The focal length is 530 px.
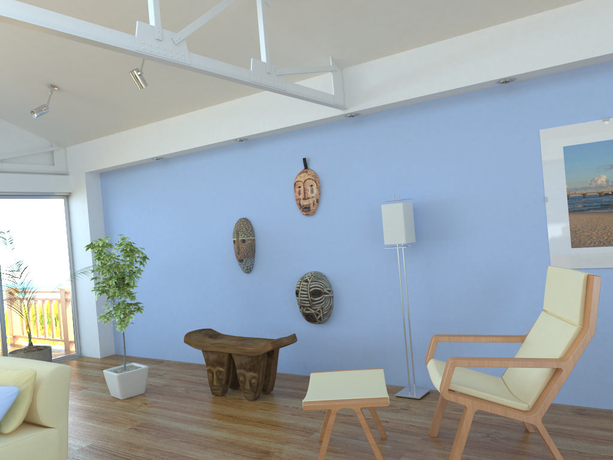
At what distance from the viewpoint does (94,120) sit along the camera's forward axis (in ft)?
18.5

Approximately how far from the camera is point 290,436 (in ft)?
11.1

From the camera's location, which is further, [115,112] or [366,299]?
[115,112]

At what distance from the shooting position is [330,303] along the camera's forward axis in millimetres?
4554

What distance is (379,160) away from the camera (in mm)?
4264

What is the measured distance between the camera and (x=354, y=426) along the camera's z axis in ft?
11.4

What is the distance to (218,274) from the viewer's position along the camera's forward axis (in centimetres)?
536

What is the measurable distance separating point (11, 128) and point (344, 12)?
4.35m

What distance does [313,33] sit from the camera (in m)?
3.83

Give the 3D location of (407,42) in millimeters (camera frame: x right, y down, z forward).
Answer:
(718, -1337, 3781)

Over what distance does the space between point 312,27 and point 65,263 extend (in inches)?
173

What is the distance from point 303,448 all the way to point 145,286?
344 centimetres

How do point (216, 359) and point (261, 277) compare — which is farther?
point (261, 277)

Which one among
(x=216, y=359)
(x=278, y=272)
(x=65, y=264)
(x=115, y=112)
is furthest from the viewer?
(x=65, y=264)

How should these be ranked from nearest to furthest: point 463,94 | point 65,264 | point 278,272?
point 463,94, point 278,272, point 65,264

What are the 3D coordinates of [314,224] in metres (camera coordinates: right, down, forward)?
(0.07, -0.04, 4.66)

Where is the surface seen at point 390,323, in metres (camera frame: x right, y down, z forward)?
(0.68, 0.76, 4.28)

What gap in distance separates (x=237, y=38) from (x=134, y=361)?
3.78 m

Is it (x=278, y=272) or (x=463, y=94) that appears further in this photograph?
(x=278, y=272)

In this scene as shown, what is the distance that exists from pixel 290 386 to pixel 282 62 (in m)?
2.67

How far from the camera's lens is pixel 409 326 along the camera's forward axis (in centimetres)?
405

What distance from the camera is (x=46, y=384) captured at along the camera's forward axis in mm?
2986

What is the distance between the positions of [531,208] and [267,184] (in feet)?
7.65
